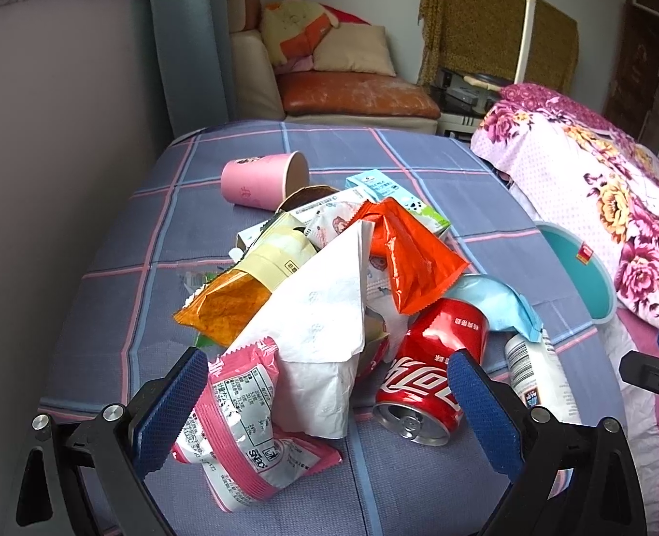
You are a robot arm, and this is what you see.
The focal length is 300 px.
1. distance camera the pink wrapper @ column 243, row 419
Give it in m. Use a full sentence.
The pink wrapper @ column 243, row 419 lies at roughly 0.13m from the camera.
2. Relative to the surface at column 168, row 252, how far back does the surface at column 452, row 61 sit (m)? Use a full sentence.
Along the optical axis, the surface at column 452, row 61 is offset behind the surface at column 168, row 252 by 1.02m.
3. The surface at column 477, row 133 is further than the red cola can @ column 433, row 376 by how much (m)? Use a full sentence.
Seen from the camera, the surface at column 477, row 133 lies further off than the red cola can @ column 433, row 376 by about 0.61m.
